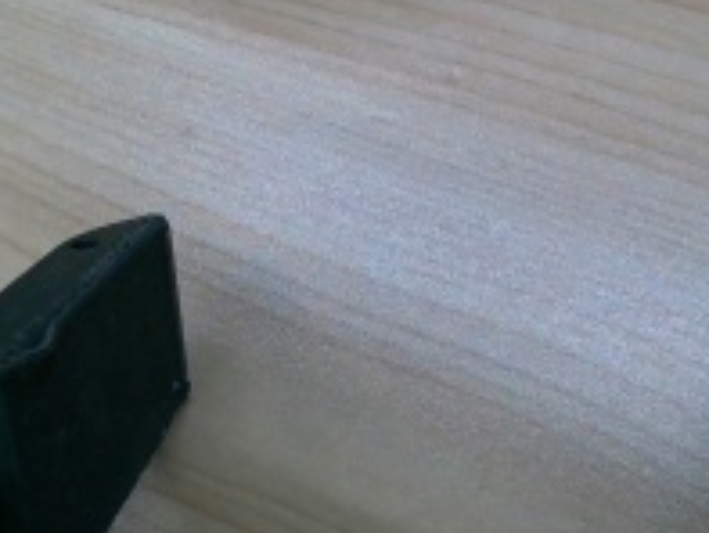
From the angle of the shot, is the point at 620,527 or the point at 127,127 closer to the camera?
the point at 620,527

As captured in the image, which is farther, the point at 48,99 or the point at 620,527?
the point at 48,99

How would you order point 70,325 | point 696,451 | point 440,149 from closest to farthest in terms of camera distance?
point 70,325
point 696,451
point 440,149

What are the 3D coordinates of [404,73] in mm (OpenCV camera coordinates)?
(8, -30, 120)

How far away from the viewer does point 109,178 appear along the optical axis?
0.385 ft

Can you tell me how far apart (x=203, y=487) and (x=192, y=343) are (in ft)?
0.061

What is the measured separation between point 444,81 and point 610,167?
0.029 metres

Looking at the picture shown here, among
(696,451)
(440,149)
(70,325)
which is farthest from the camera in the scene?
(440,149)

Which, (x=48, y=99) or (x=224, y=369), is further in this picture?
(x=48, y=99)

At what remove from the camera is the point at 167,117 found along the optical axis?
0.121 meters

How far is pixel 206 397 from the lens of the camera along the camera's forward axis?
0.336 feet

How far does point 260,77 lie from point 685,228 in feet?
0.221

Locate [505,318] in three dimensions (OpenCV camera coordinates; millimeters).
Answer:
(20, 7, 102)

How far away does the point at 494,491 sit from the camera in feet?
0.308

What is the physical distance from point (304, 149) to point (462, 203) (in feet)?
0.082

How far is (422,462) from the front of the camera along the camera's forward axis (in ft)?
0.315

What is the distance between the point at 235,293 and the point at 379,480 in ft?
0.104

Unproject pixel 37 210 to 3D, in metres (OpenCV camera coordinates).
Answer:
(-0.044, -0.008, 0.116)

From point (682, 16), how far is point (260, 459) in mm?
92

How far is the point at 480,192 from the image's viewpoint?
110 mm

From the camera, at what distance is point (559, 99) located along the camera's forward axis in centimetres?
11.5

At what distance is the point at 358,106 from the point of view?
118mm

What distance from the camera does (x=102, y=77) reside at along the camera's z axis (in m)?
0.125
